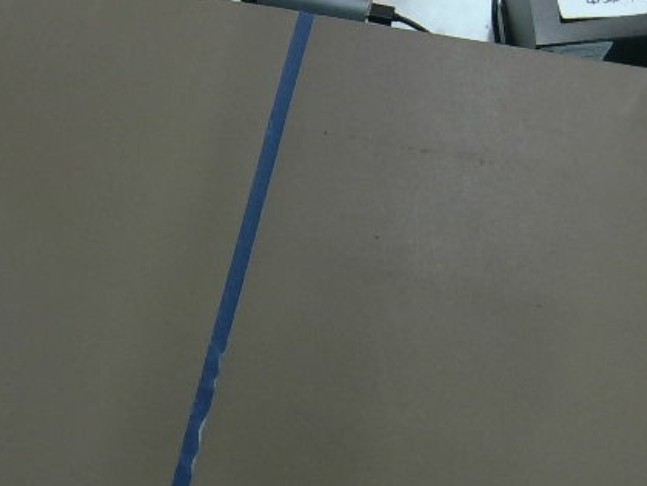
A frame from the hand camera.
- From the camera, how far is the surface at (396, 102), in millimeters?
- Around 446mm.
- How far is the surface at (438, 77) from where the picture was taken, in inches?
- About 18in.
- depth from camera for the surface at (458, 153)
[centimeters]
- 44cm, roughly.
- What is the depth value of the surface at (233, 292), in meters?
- Estimated at 0.42m.
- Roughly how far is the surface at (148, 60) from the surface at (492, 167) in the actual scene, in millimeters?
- 226mm or so.
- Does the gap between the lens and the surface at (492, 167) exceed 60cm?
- nope
